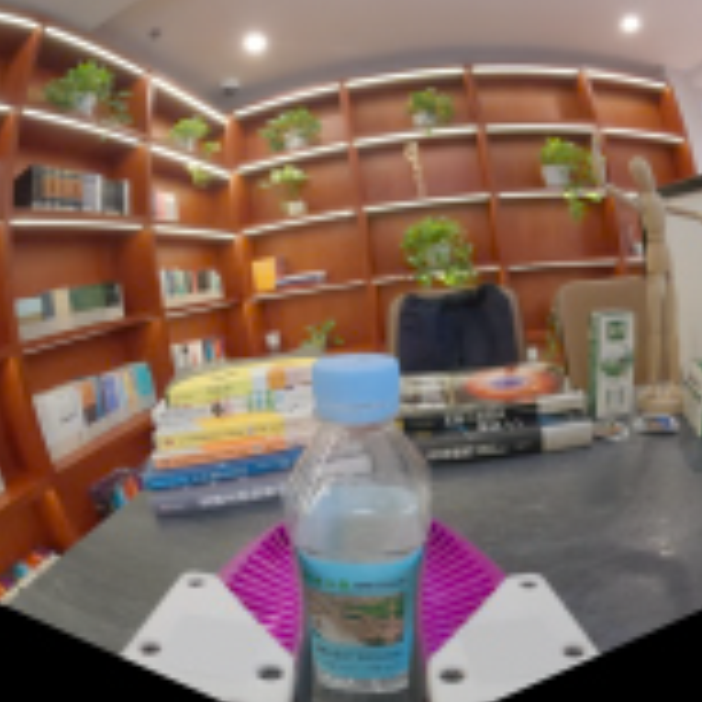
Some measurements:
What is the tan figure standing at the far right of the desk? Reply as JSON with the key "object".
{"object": "jointed wooden mannequin"}
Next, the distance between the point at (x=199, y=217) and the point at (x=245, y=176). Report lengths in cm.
41.7
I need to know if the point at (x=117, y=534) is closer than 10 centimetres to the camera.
no
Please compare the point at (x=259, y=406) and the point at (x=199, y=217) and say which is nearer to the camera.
point at (x=259, y=406)
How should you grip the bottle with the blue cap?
Hold it gently but firmly around the body and keep it upright, since thin plastic can buckle if squeezed too hard.
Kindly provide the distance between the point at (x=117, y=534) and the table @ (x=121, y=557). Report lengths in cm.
4.3
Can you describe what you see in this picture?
A bottle with a blue cap is held close to the camera in front of a dark desk with stacks of books, a wooden mannequin and chairs, with reddish-brown shelves of books and green plants behind.
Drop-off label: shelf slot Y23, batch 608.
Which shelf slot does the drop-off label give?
Slot Y23
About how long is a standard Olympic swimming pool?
An Olympic swimming pool is 50 metres long.
